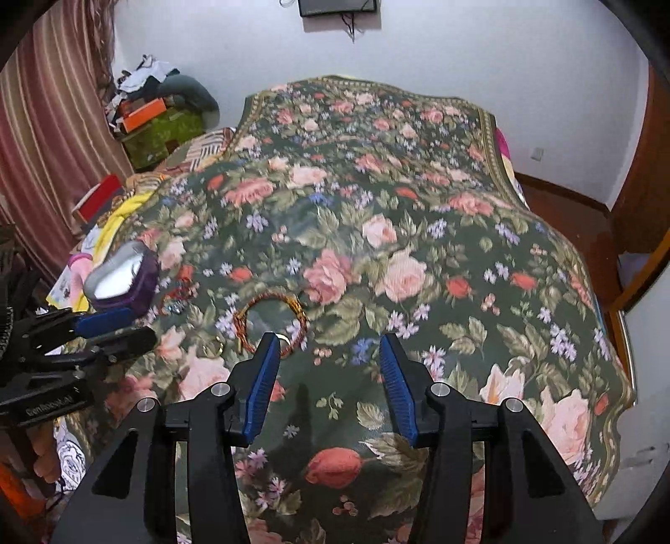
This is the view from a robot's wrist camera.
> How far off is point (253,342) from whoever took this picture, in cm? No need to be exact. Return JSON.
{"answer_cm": 20}
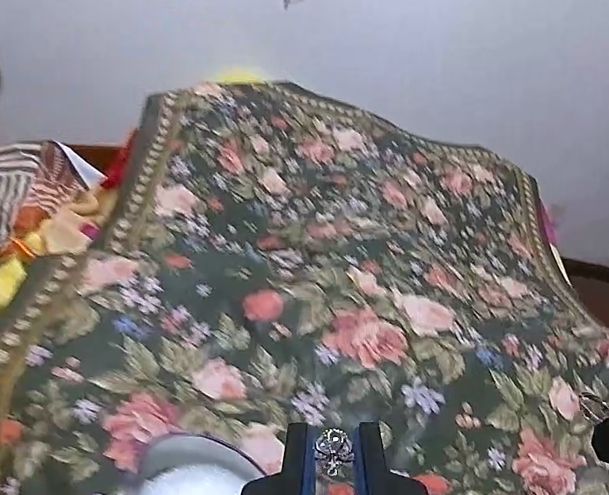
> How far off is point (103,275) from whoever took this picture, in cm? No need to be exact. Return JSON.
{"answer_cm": 37}
